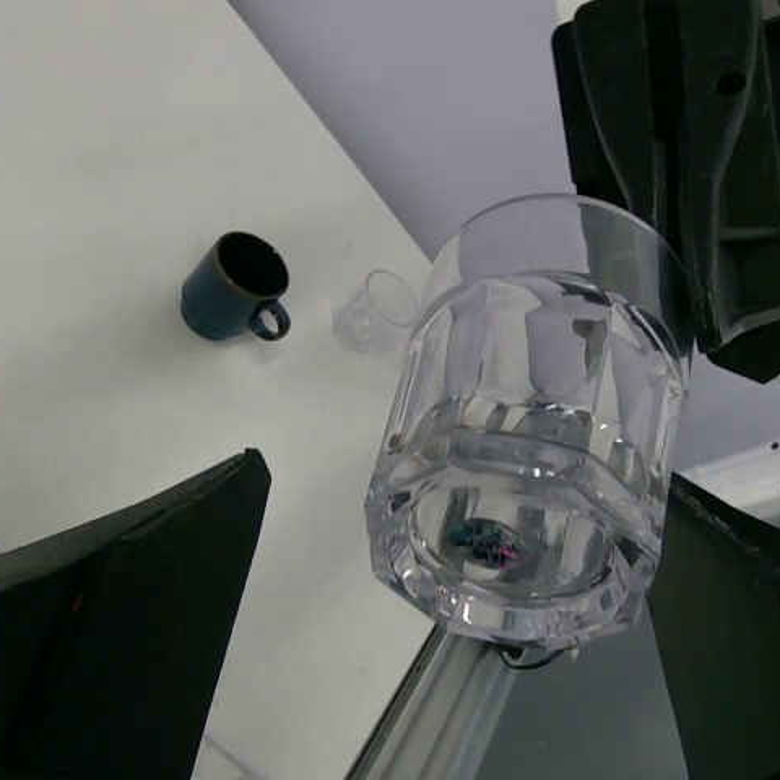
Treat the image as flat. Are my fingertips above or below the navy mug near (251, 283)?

In the image, the fingertips are below the navy mug near (251, 283).

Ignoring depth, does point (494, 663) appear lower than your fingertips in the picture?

Yes.

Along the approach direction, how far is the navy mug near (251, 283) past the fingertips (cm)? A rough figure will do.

About 33 cm along the axis.

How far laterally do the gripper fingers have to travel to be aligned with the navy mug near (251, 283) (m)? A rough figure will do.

Roughly 0.18 m to the left.

